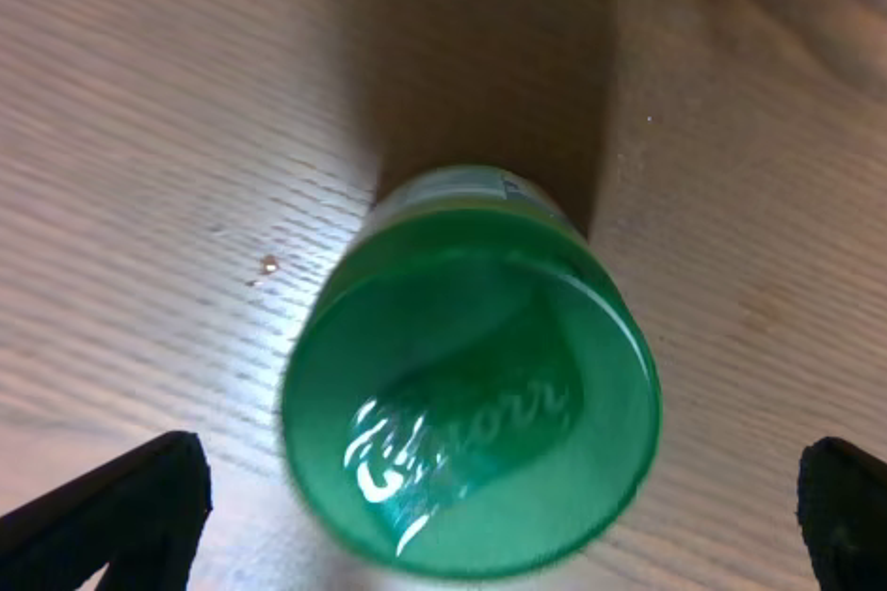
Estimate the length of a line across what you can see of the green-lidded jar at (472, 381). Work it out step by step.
True size ≈ 6.6 cm
Endpoints: (312, 510), (606, 274)
Size in pixels = √((606 − 312)² + (510 − 274)²) = 377 px
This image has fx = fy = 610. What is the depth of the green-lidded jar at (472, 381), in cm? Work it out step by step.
Distance = focal length × true size ÷ size in pixels = 610 × 6.6 ÷ 377 = 10.7 cm
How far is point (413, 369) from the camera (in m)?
0.101
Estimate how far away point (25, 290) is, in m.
0.176
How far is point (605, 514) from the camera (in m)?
0.113
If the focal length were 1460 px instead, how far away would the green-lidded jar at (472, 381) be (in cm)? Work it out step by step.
Distance = focal length × true size ÷ size in pixels = 1460 × 6.6 ÷ 377 = 25.6 cm
